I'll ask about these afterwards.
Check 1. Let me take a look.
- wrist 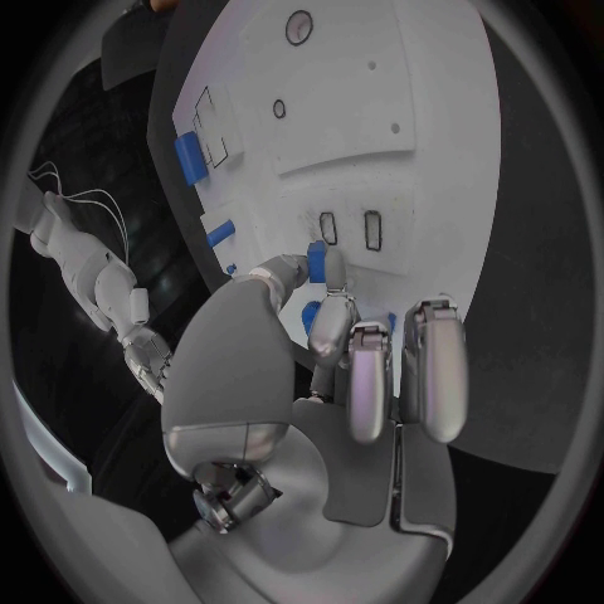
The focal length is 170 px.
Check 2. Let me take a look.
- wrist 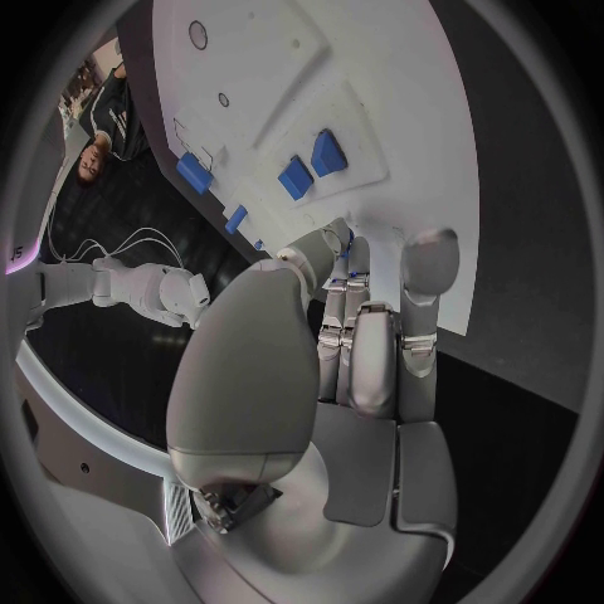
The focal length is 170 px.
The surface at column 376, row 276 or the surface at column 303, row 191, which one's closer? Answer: That would be the surface at column 303, row 191.
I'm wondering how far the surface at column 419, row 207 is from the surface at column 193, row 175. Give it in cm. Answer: My estimate is 30.0cm.
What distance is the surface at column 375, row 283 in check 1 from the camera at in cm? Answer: The depth is 13.9cm.
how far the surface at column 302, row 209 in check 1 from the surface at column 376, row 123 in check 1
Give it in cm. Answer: Somewhere around 8.0cm.
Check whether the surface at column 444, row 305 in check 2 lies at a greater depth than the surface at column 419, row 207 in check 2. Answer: yes
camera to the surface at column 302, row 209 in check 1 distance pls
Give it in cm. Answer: It's about 13.5cm away.
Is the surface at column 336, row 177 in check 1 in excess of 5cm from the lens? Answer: yes
